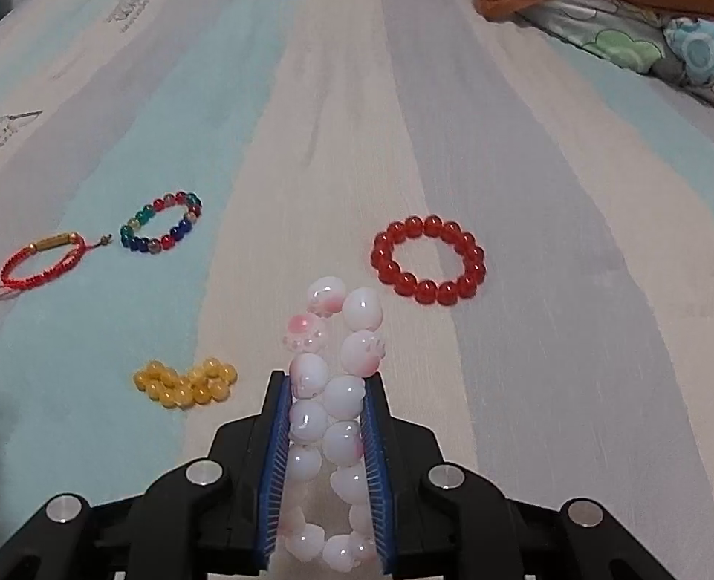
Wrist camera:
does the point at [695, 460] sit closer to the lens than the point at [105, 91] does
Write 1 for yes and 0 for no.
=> 1
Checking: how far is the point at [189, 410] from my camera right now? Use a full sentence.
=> From the lens, the point at [189, 410] is about 9.1 inches away.
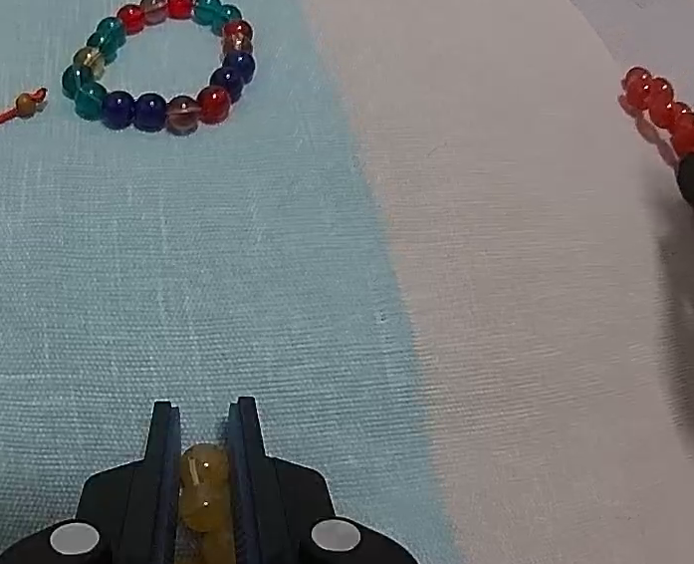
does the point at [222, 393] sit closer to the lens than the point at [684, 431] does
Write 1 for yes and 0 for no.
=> 1
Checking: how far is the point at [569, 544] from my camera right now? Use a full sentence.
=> From the lens, the point at [569, 544] is about 5.6 inches away.
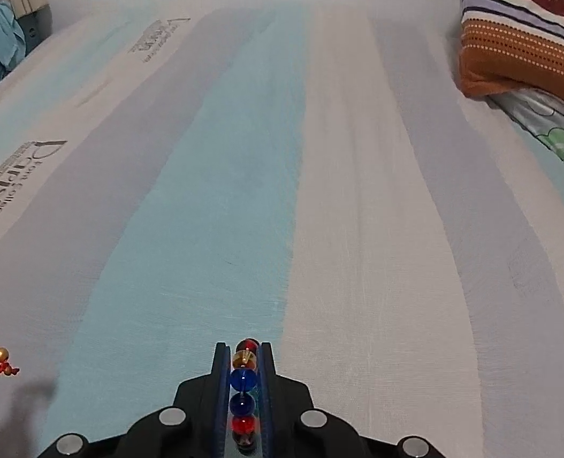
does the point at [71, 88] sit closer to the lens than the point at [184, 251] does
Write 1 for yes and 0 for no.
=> 0
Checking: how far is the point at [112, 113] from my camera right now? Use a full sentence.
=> From the lens, the point at [112, 113] is about 17.4 inches away.
